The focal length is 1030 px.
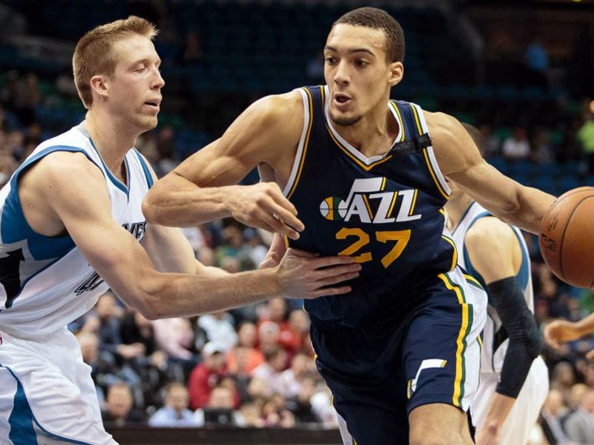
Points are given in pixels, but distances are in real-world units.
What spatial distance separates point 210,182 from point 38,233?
638 mm

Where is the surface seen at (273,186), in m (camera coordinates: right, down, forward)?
(-0.08, -0.12, 3.34)

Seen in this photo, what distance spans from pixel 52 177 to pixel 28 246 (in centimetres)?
30

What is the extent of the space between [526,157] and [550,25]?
7.39 metres

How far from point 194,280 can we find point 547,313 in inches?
392

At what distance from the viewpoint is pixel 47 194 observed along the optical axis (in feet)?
11.9

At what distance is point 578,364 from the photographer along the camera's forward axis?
1176 cm

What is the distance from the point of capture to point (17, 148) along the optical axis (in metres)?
11.9

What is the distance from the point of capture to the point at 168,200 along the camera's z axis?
12.0 ft

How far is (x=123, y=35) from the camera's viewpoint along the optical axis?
13.2ft

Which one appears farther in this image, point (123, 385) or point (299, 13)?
point (299, 13)

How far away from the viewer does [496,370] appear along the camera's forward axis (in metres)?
5.29

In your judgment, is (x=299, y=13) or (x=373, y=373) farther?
(x=299, y=13)

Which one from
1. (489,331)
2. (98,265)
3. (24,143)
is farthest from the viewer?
(24,143)

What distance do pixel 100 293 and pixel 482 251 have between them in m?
1.86

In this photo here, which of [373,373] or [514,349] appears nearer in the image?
[373,373]

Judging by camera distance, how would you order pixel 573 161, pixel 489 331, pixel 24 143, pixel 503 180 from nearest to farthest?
pixel 503 180 < pixel 489 331 < pixel 24 143 < pixel 573 161

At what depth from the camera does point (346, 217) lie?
390 centimetres

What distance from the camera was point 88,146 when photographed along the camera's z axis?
3.81 m

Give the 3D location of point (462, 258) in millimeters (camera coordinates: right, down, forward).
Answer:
(805, 174, 5012)

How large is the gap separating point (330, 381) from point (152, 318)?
2.99 ft

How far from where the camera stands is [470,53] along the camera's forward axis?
20621mm

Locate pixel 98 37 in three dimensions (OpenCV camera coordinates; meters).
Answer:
(-0.77, -0.72, 4.02)
